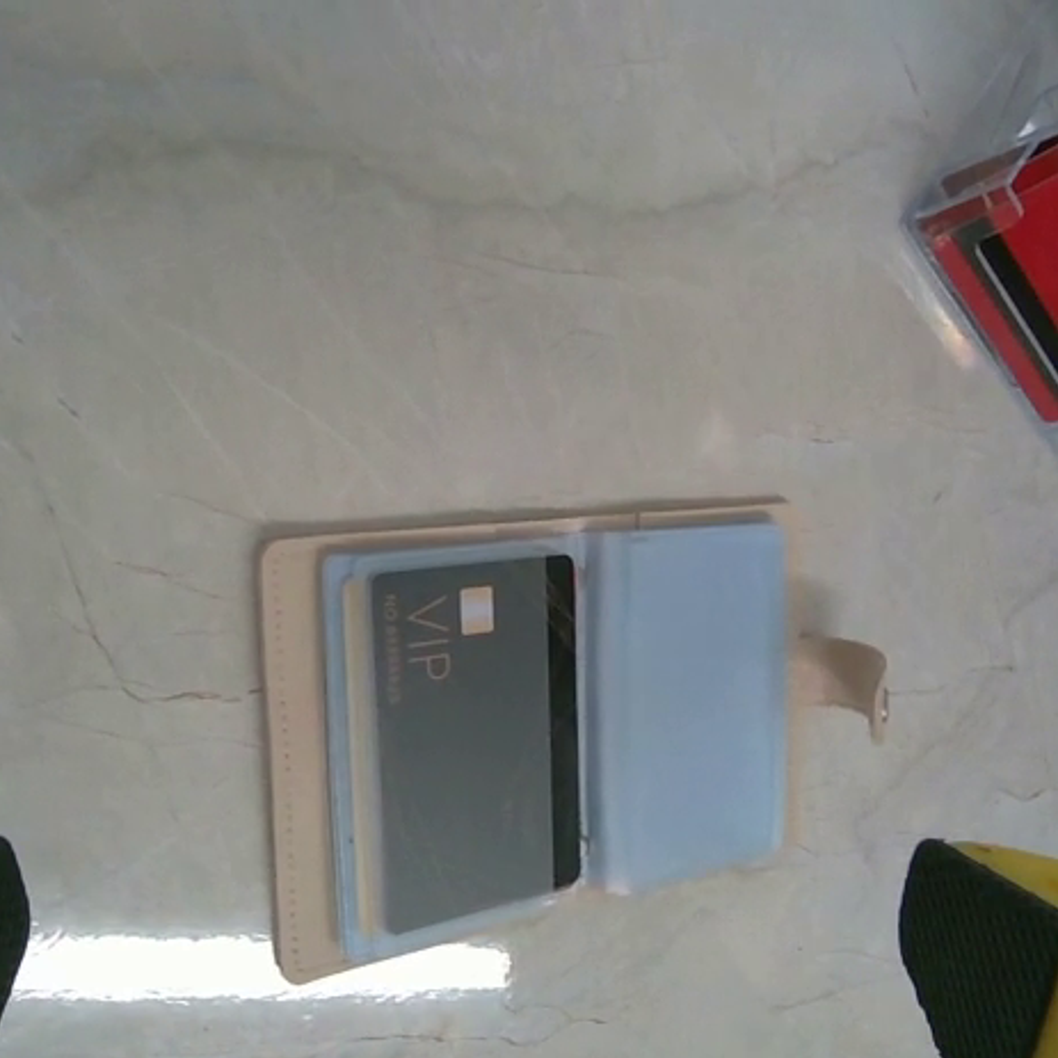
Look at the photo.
> Please tell me how long the dark grey VIP card located at <471, 638> is. Answer in inches.
3.3 inches.
